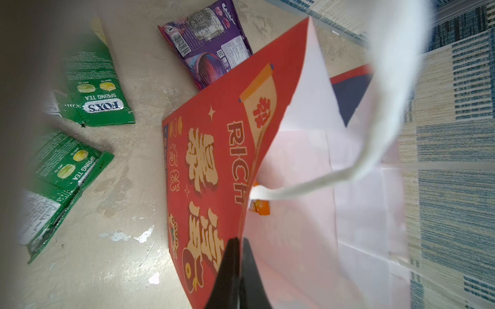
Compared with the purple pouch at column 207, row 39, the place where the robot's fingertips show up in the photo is lower.
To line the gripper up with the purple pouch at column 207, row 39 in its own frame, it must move 4.5 inches up.
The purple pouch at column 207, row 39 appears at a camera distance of 12.2 inches.
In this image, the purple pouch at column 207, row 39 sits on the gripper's left.
